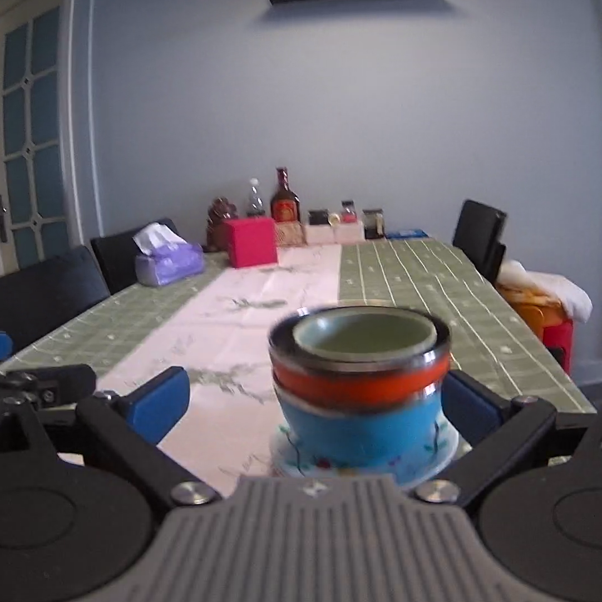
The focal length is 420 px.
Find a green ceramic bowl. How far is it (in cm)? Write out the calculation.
Position in the image: (349, 334)
Opposite edges: (293, 334), (436, 334)
Apparent size = 436 - 293 = 143 px
True size ≈ 9.9 cm
Depth = focal length · true size / apparent size = 420 · 9.9 / 143 = 29.1 cm
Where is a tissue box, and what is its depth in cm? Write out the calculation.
Position in the image: (250, 236)
Opposite edges: (227, 244), (275, 239)
Apparent size = √((275 - 227)² + (244 - 239)²) = 48 px
True size ≈ 12.7 cm
Depth = focal length · true size / apparent size = 420 · 12.7 / 48 = 111.1 cm
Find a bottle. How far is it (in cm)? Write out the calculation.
Position in the image: (284, 203)
Opposite edges: (285, 167), (285, 222)
Apparent size = 222 - 167 = 55 px
True size ≈ 18.3 cm
Depth = focal length · true size / apparent size = 420 · 18.3 / 55 = 139.7 cm
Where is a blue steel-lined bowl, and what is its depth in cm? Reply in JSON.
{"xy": [346, 437], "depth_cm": 25.6}
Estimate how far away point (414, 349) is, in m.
0.253
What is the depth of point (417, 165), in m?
1.367
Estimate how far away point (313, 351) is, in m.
0.261
